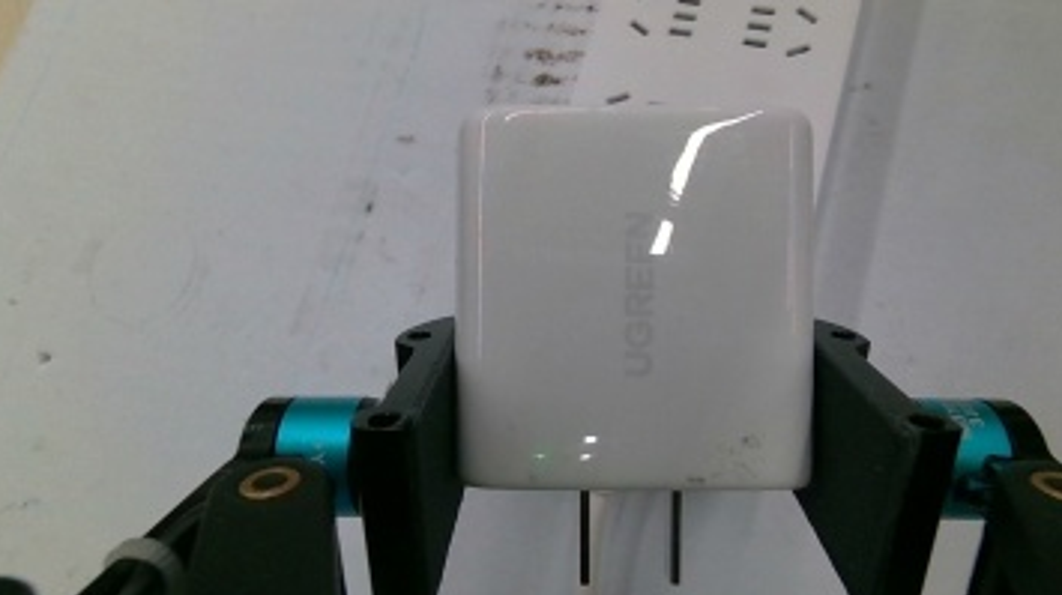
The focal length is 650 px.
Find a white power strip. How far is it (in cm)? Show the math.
Location: (683, 52)
Endpoints: (594, 34), (839, 93)
Size in the image = sqrt((839 - 594)^2 + (93 - 34)^2) = 252 px
Real size: about 8.4 cm
Distance = focal length * real size / size in the image = 650 * 8.4 / 252 = 21.7 cm
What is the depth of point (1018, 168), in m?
0.22
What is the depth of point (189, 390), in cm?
25.3
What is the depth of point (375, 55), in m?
0.27
